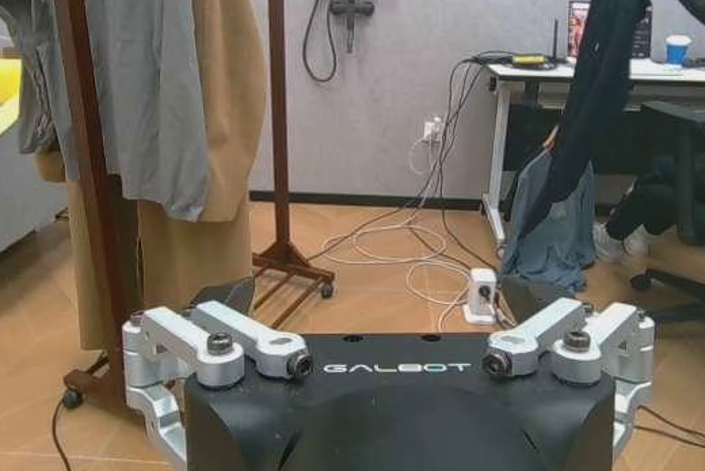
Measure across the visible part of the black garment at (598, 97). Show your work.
True size ≈ 13.2 cm
Edges: (571, 89), (624, 105)
Size in the image = sqrt((624 - 571)^2 + (105 - 89)^2) = 55 px
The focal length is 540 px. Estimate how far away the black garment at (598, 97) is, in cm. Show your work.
Depth = focal length * true size / size in the image = 540 * 13.2 / 55 = 129.6 cm
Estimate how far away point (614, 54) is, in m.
1.257
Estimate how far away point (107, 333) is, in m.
1.163
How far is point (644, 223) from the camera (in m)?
1.838
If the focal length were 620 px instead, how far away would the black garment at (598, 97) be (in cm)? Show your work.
Depth = focal length * true size / size in the image = 620 * 13.2 / 55 = 148.8 cm
